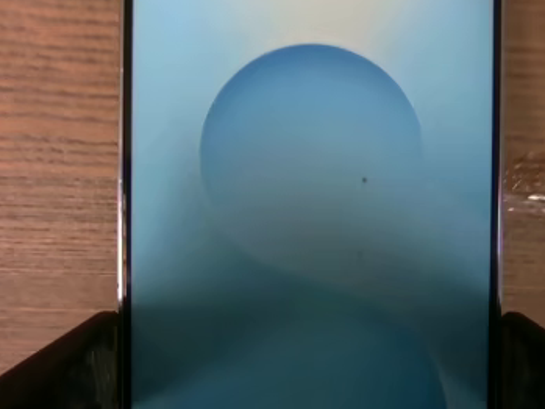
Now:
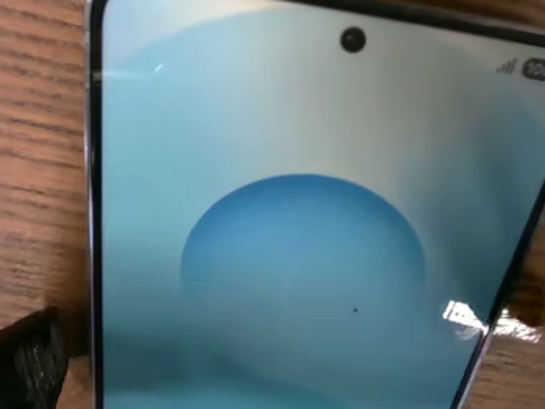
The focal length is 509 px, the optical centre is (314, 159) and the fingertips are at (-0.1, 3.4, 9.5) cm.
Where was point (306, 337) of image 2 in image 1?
[320, 222]
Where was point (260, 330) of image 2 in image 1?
[285, 220]
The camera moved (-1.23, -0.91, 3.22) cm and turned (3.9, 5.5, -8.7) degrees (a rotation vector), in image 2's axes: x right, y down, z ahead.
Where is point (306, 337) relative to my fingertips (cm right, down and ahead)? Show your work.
In image 1: (320, 222)
Lens distortion: small
Corrected for the turn = (320, 222) rotated by (-3.9, -5.5, 8.7) degrees = (259, 254)
Parallax in y = 254 - 337 = -83 px
Pixels from centre = 254 - 159 = 95 px
Depth = (focal length × move down - pixels from centre × move ahead) / parallax = (509 × (-0.91) - 95 × 3.22) / (-83) = (-463.19 - 305.9) / (-83) = -769.09 / (-83) = 9.3 cm
Right of the camera = (x - centre x) × depth / focal length = (306 - 314) × 9.3 / 509 = -0.1 cm
Down from the camera = (y - centre y) × depth / focal length = (337 - 159) × 9.3 / 509 = 3.3 cm
From the fingertips = (right, down, depth) - fingertips = (-0.1, 3.3, 9.3) - (-0.1, 3.4, 9.5) = (0.0, -0.1, -0.2) cm
Is that point where the fingertips would close? yes
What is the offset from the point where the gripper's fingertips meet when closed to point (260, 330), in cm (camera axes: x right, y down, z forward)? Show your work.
In image 1: (285, 220)
Lens distortion: small
Corrected for the turn = (285, 220) rotated by (-3.9, -5.5, 8.7) degrees = (223, 247)
Parallax in y = 247 - 330 = -83 px
Pixels from centre = 247 - 159 = 88 px
Depth = (focal length × move down - pixels from centre × move ahead) / parallax = (509 × (-0.91) - 88 × 3.22) / (-83) = (-463.19 - 283.36) / (-83) = -746.55 / (-83) = 9.0 cm
Right of the camera = (x - centre x) × depth / focal length = (260 - 314) × 9.0 / 509 = -1.0 cm
Down from the camera = (y - centre y) × depth / focal length = (330 - 159) × 9.0 / 509 = 3.0 cm
From the fingertips = (right, down, depth) - fingertips = (-1.0, 3.0, 9.0) - (-0.1, 3.4, 9.5) = (-0.9, -0.4, -0.5) cm
Is that point where the fingertips would close? yes
